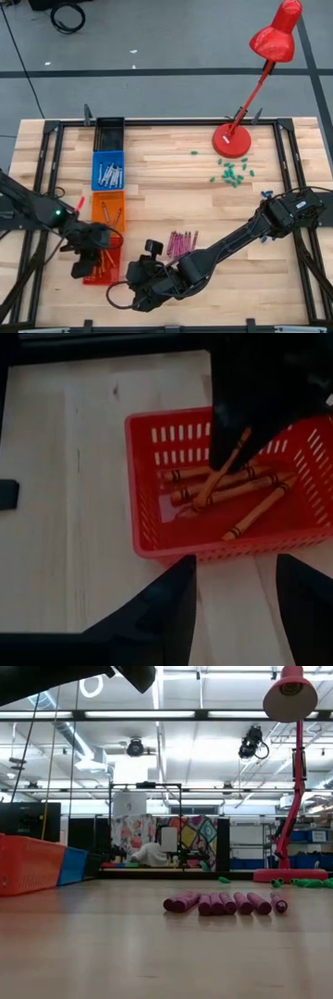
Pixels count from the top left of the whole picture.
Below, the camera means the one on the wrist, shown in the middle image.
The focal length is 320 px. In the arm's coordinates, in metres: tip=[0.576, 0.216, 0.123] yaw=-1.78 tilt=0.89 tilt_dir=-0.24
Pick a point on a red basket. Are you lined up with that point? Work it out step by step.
Red basket: pixel (154, 481)
Spot straight below the gripper: (215, 631)
Gap right in the image ≈ -0.049 m
Gap up in the image ≈ 0.115 m
Image right, in the arm's axes = (cos(yaw), sin(yaw)) = (cos(-1.78), sin(-1.78)) = (-0.208, -0.978)
Image up, in the arm's axes = (-sin(yaw), cos(yaw)) = (0.978, -0.208)
Move = gap right × image right + gap up × image up = -0.049 × (-0.208, -0.978) + 0.115 × (0.978, -0.208) = (0.123, 0.024) m
Goal = tip + move = (0.576, 0.216) + (0.123, 0.024) = (0.699, 0.240) m
Distance to move = √(0.123² + 0.024²) = 0.125 m
Lined up (within 0.02 m)? 0.125 ≥ 0.02, so no
